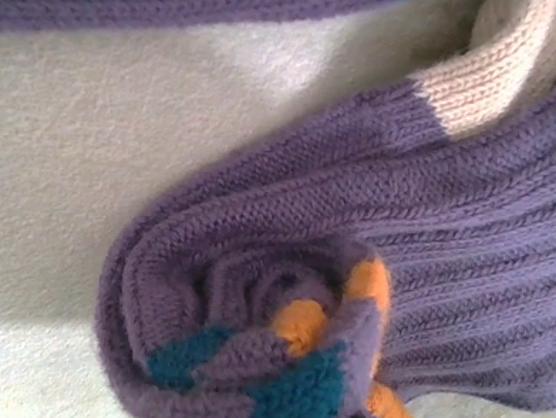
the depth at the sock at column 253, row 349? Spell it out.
seven centimetres
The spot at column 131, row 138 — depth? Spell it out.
eight centimetres
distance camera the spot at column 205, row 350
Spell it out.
seven centimetres
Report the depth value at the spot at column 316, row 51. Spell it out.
eight centimetres
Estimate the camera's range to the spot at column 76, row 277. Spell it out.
nine centimetres
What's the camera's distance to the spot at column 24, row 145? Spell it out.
seven centimetres
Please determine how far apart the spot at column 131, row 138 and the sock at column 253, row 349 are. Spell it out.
four centimetres
